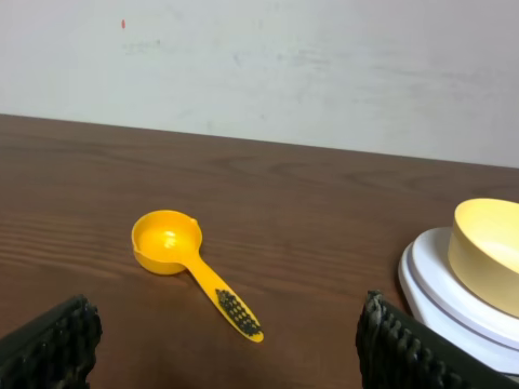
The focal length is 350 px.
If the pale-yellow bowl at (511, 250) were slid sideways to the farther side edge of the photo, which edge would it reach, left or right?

left

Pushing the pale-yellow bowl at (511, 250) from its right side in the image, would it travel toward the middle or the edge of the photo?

the middle

